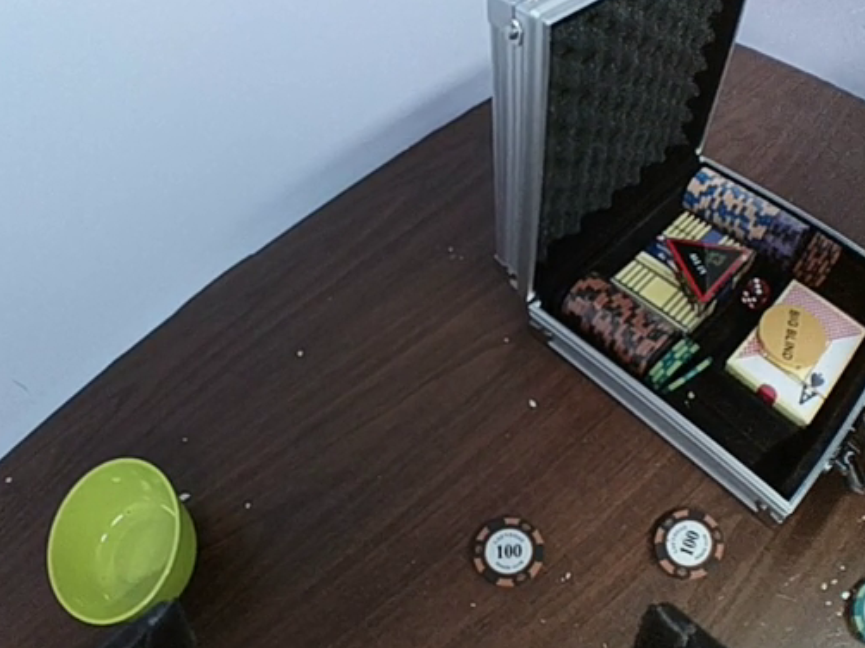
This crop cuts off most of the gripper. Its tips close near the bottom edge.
1. How far to go forward till I'm level with the lime-green bowl at (121, 545)?
8.1 in
2. How far to the left or right of where the gripper is pointing is the lime-green bowl at (121, 545)?
left 8.1 in
